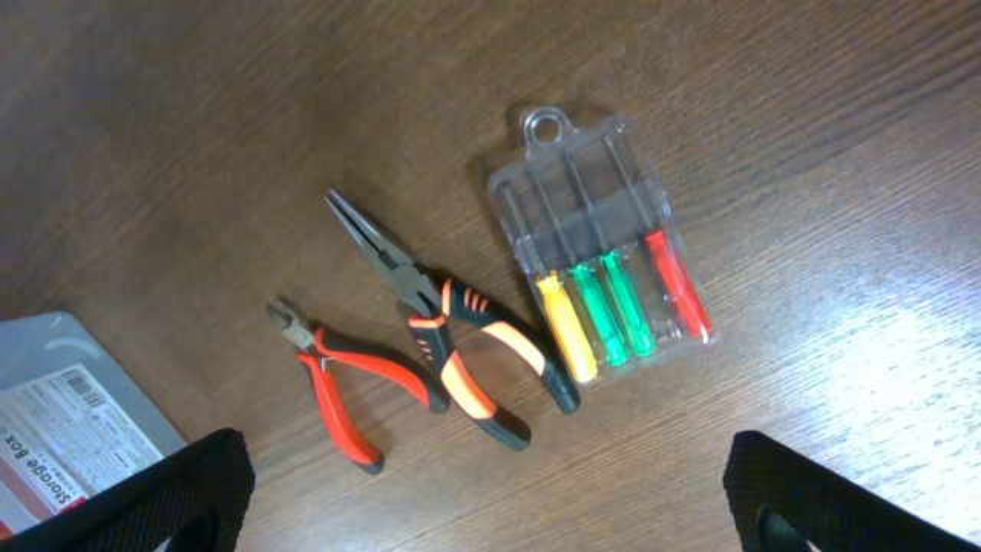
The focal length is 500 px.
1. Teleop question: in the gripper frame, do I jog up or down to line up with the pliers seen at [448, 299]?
down
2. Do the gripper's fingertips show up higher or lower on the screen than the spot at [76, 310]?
lower
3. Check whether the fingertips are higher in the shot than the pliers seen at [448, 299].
no
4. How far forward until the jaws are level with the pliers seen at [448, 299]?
150 mm
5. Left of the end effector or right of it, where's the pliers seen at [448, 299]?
left
